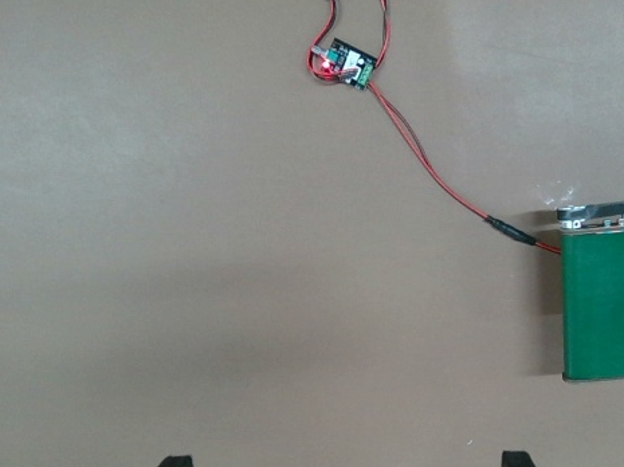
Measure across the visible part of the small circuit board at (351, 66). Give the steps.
Real size ≈ 5.0 cm
Edges: (325, 53), (369, 75)
Size in pixels = √((369 - 325)² + (75 - 53)²) = 49 px
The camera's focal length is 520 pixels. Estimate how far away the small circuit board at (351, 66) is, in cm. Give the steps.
Depth = focal length · real size / size in pixels = 520 · 5.0 / 49 = 53.1 cm
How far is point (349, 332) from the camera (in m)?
0.594
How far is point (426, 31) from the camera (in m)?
0.530
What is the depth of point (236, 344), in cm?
60.0
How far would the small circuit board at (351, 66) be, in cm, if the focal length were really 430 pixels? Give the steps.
Depth = focal length · real size / size in pixels = 430 · 5.0 / 49 = 43.9 cm
